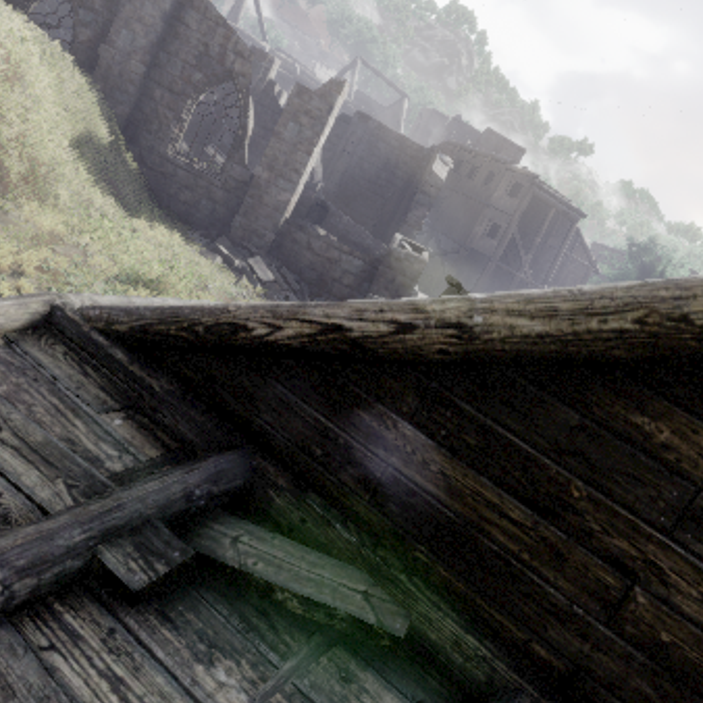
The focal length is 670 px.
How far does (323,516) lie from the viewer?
13.8 ft

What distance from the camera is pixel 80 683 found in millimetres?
2964

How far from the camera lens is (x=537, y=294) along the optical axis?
3365 millimetres

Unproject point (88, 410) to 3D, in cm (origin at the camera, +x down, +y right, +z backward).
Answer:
(40, -174, -467)

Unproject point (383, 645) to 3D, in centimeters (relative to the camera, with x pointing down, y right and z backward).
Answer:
(153, 18, -345)

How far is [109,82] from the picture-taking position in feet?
67.4

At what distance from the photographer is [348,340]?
3962mm

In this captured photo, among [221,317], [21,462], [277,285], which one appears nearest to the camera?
[21,462]

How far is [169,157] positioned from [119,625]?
1996 centimetres

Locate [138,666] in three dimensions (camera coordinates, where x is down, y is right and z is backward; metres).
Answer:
(1.43, -0.95, -3.12)

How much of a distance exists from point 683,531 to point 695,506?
0.14m

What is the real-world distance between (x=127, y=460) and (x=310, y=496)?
1171 mm

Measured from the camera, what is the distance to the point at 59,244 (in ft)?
47.5

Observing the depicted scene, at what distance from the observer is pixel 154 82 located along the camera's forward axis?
2075 centimetres

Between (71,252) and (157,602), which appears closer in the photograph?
(157,602)

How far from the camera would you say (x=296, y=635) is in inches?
141

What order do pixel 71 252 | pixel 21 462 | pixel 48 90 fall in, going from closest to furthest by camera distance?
1. pixel 21 462
2. pixel 71 252
3. pixel 48 90

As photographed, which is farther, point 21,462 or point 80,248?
point 80,248

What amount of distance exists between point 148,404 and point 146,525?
50.5 inches

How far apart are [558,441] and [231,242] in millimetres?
19108

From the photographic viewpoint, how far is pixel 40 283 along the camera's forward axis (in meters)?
12.9

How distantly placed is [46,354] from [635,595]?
4.22 m

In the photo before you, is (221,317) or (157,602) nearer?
(157,602)
